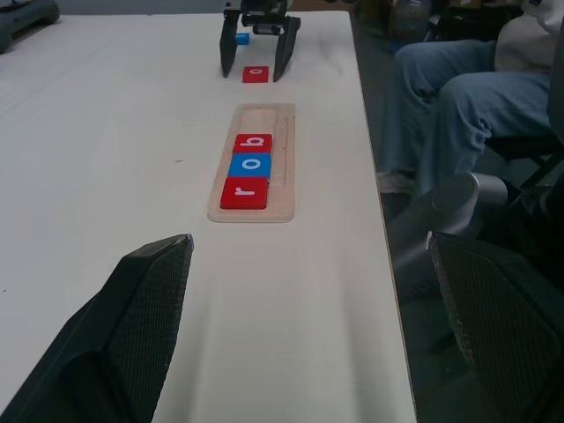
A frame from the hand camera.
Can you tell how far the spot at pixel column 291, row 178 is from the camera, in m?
Approximately 0.247 m
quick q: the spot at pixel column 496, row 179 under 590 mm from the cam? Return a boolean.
True
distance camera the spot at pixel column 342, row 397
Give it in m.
Approximately 0.144 m
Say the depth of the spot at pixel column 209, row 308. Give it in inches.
Approximately 6.9 in
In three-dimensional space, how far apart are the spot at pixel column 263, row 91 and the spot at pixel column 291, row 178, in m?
Approximately 0.154 m
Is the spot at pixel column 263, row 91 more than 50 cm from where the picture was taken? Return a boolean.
False
